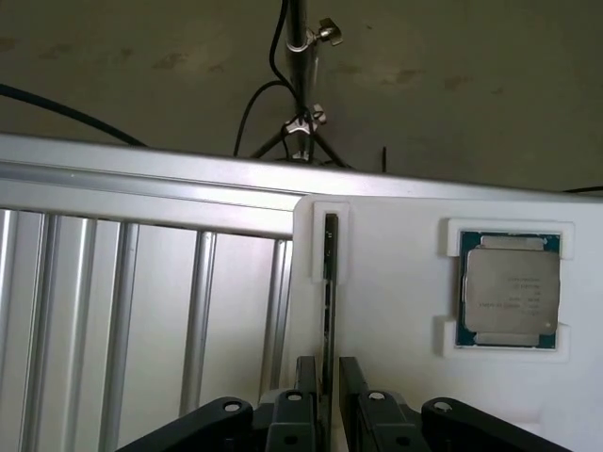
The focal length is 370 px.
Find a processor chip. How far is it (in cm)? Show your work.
Pixel: (510, 272)
Opposite edges: (507, 346), (511, 235)
Apparent span = sqrt((511 - 507)**2 + (346 - 235)**2) = 111 px
True span ~ 5.1 cm
Distance from the camera = focal length * true span / apparent span = 370 * 5.1 / 111 = 17.0 cm
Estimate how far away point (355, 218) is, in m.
0.179
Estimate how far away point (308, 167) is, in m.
0.188
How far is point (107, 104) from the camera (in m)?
1.047
